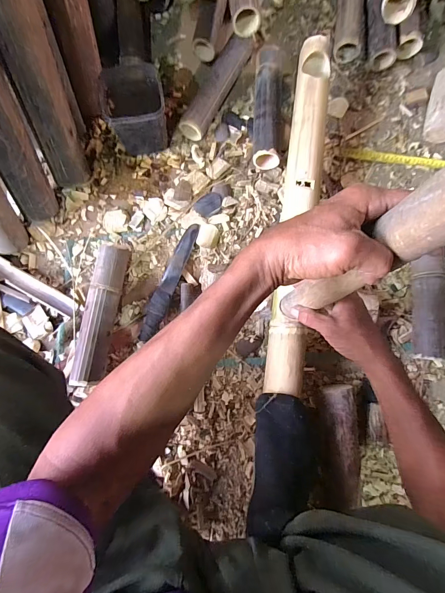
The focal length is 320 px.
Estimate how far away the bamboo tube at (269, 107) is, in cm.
67.5
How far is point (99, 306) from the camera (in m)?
0.568
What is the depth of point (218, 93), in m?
0.661
